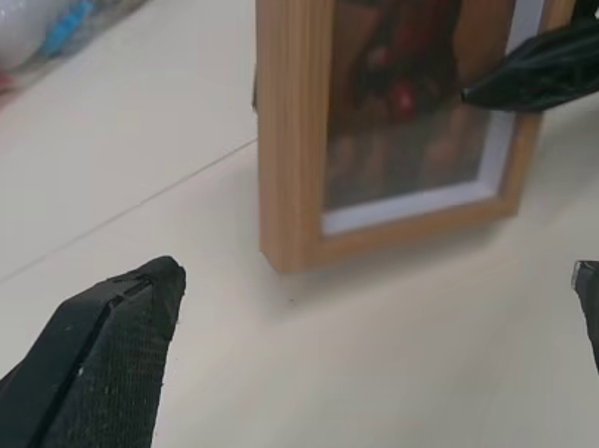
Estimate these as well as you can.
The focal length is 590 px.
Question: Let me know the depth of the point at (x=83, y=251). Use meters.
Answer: About 0.312 m

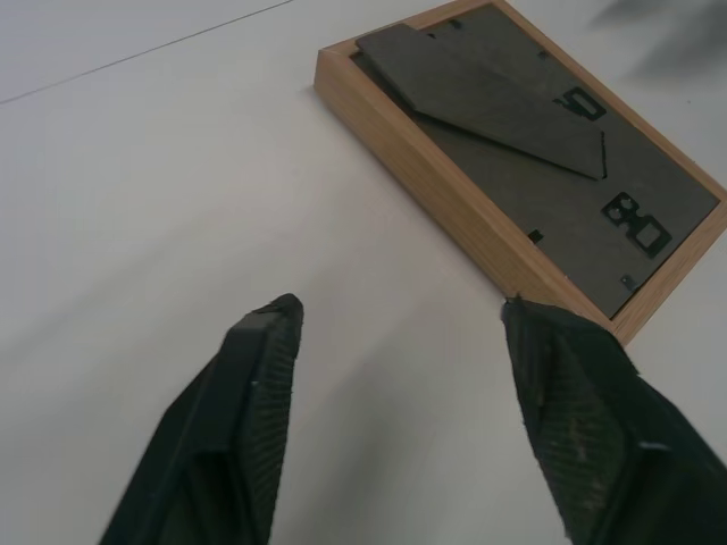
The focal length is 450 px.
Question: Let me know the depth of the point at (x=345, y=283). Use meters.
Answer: About 0.166 m

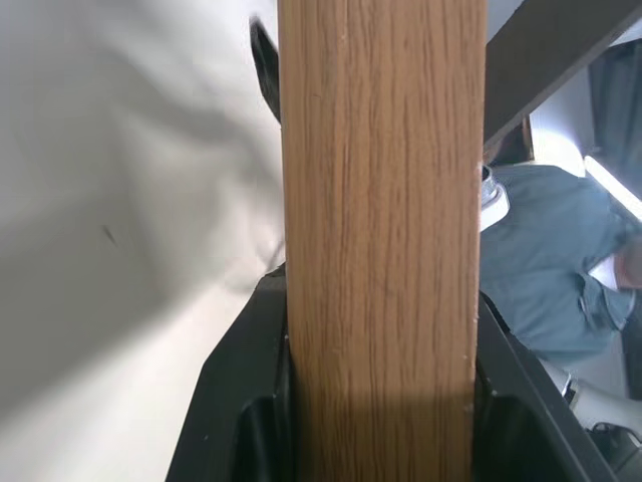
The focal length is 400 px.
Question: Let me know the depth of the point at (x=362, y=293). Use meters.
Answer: About 0.058 m

